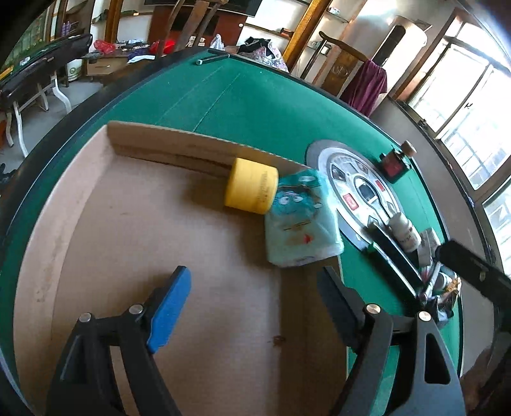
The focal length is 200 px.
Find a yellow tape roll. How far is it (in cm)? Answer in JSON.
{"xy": [252, 182], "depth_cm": 13.8}
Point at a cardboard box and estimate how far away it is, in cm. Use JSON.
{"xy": [135, 208], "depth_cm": 13.3}
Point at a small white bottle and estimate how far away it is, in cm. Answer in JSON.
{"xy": [405, 233], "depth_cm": 21.6}
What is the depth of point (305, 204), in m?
0.144
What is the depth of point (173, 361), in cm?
9.0
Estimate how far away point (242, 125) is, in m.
0.242
